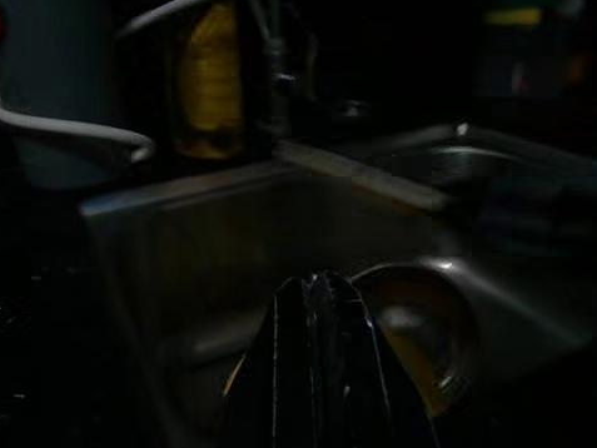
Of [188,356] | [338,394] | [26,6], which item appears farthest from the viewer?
[188,356]

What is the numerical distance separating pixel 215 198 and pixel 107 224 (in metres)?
0.113

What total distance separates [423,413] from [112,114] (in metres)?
0.456

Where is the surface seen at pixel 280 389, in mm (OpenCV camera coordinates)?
(-3, 24, 73)

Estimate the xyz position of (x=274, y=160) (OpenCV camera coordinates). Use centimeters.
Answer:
(-2.6, -6.9, 56.3)

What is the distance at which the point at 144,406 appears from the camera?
0.229m

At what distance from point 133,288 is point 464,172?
0.417 metres

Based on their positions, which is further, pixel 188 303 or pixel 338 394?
pixel 188 303

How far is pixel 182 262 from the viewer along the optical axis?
0.517 meters

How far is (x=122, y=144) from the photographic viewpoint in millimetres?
468

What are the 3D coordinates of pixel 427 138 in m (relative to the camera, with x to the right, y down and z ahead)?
(0.159, -0.106, 0.640)

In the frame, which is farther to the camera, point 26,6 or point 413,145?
point 413,145

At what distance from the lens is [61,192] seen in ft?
1.533

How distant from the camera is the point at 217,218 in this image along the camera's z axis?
0.528 meters

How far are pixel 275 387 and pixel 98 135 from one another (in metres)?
0.410

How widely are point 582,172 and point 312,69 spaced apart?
30.8 centimetres

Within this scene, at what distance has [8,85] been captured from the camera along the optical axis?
1.394ft

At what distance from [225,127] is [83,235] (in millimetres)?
208

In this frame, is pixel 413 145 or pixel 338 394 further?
pixel 413 145

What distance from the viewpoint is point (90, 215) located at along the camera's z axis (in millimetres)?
469

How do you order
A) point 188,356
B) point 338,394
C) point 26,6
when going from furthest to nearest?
point 188,356 → point 26,6 → point 338,394

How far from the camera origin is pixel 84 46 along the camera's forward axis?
1.399 ft

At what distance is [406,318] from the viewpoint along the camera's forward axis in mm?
522
